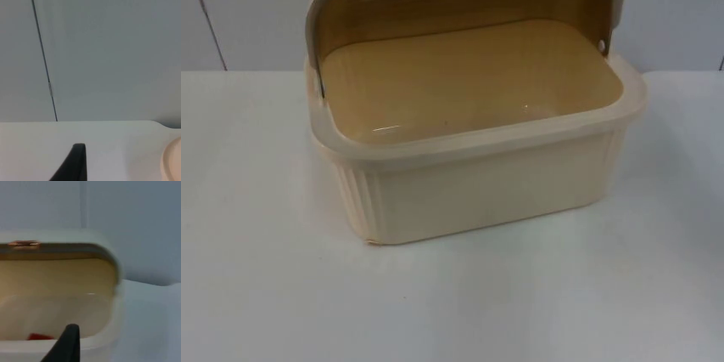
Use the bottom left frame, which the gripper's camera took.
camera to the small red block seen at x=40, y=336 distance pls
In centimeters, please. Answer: 53.8 cm from the camera.
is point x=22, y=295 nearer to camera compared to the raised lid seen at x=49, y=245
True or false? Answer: False.
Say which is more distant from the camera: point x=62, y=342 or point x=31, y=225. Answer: Point x=31, y=225 lies farther out.
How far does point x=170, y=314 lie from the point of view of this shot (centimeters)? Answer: About 57.5 cm from the camera.
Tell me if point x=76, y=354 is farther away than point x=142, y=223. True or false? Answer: False.
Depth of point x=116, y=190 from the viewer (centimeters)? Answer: Depth: 53.5 cm.
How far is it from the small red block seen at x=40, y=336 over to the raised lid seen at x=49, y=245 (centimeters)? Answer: About 23.7 cm, straight-line.
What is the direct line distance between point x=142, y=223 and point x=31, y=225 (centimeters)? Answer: It comes to 33.7 cm.
